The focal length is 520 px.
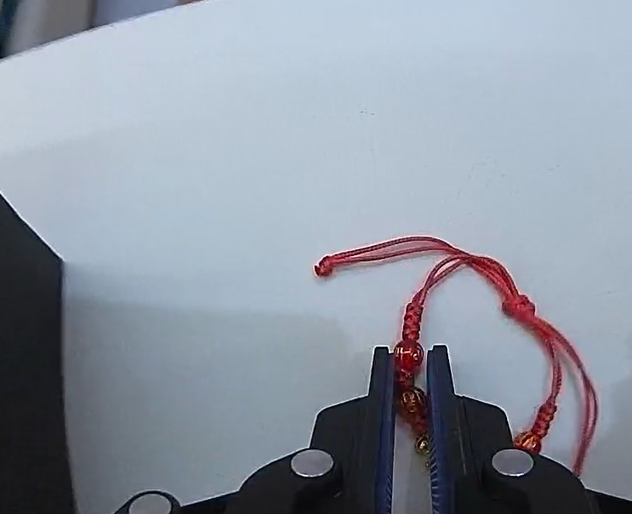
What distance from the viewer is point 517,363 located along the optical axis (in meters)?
0.131

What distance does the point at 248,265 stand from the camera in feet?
0.476

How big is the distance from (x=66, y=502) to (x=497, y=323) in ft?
0.419

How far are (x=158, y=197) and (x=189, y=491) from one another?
0.276 ft

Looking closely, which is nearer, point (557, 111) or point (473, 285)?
point (473, 285)

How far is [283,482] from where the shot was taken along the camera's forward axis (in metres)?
0.073

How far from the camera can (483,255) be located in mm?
143

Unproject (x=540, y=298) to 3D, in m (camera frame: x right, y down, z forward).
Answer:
(0.063, 0.012, 0.138)

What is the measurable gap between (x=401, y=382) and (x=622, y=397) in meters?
0.064

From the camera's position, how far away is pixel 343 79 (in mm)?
169

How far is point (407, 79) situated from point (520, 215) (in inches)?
2.40

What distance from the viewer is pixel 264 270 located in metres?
0.144

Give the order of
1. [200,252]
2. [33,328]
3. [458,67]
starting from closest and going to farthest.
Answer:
[33,328] < [200,252] < [458,67]

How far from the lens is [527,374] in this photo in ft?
0.426

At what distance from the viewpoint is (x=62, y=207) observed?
154mm

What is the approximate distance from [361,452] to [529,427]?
0.064 m

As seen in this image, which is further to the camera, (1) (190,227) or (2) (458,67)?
(2) (458,67)

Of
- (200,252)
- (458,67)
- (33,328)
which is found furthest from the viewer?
(458,67)

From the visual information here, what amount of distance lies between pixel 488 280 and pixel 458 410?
0.058 m

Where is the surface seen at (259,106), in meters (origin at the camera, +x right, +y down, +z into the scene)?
(-0.019, -0.048, 0.166)

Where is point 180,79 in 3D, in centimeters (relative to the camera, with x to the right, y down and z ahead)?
(-4.9, -6.1, 17.1)

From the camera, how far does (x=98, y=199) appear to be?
0.154m
